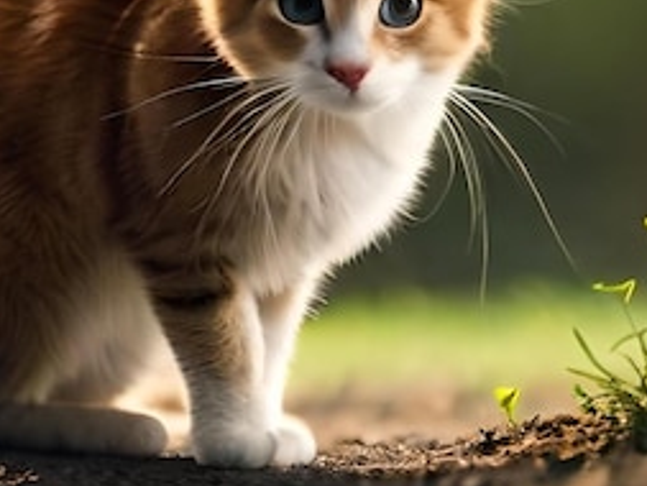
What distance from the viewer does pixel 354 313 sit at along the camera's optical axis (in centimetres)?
586

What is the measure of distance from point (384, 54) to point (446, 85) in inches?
7.3

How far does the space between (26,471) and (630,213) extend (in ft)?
14.5

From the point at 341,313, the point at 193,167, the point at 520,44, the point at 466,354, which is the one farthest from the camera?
the point at 520,44

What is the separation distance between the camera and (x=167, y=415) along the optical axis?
3283 mm

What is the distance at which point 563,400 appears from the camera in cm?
370

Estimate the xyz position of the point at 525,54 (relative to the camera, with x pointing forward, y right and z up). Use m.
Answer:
(7.51, 0.78, 0.72)

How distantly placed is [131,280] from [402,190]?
42 centimetres

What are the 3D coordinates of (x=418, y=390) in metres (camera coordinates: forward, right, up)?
(4.14, 0.20, -0.31)

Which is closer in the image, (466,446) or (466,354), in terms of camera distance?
(466,446)

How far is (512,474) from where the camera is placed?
7.88ft

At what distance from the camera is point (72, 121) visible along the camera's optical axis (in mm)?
2862

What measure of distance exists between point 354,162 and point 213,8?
0.29 m

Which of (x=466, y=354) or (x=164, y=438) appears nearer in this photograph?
(x=164, y=438)

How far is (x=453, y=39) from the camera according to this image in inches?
108

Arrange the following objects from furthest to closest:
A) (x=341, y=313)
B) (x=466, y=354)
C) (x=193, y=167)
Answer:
(x=341, y=313)
(x=466, y=354)
(x=193, y=167)

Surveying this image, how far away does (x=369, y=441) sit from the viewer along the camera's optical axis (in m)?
3.29

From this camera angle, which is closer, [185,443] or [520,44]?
[185,443]

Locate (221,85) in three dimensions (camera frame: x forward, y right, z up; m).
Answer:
(2.79, -0.15, 0.23)

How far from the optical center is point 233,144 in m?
2.77

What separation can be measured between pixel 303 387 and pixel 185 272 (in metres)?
1.63

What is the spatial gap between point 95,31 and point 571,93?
15.8 ft

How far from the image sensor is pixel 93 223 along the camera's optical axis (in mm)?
2843
